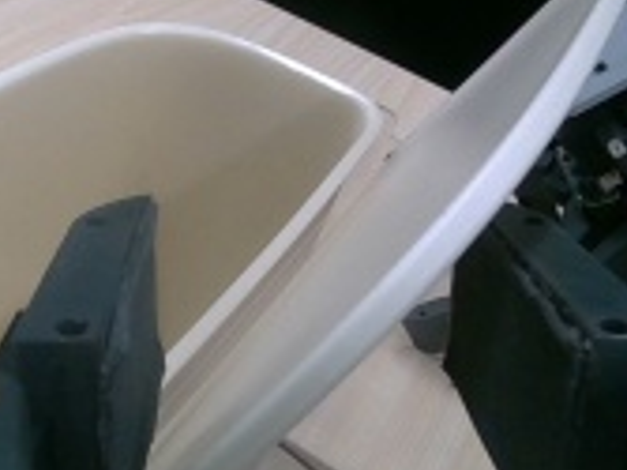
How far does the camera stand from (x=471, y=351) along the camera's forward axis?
103 mm

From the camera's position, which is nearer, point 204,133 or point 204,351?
point 204,351

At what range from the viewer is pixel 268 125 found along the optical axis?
228 mm

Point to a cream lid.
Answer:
(456,163)

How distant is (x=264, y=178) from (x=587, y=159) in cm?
15.8

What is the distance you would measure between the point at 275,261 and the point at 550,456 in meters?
0.087

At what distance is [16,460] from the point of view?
2.47 inches

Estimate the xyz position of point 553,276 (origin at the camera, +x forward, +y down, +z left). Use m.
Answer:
(0.087, 0.004, -0.024)

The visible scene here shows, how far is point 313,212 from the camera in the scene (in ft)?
0.585

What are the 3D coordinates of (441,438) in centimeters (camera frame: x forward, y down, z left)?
(32.9, 7.9, -4.9)

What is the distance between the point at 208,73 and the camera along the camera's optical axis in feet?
0.740

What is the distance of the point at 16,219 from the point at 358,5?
0.825 m

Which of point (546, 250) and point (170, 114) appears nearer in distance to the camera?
point (546, 250)

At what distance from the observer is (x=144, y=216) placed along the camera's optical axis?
10.3 centimetres

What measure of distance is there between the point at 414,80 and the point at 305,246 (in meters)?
0.391

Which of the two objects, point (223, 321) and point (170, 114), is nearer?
point (223, 321)

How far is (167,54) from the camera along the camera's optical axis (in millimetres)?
220

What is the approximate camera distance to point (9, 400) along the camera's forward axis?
69mm
